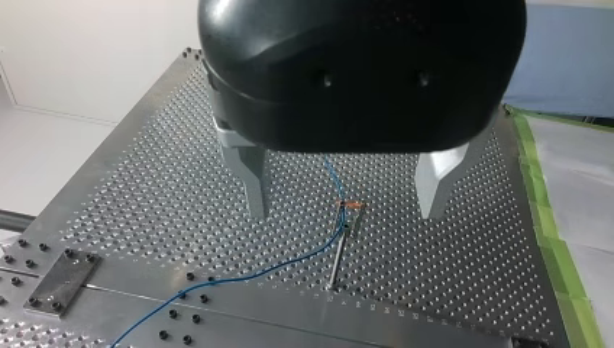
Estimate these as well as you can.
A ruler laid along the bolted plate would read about nine centimetres.
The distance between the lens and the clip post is sixty centimetres.
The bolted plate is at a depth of fifty-eight centimetres.
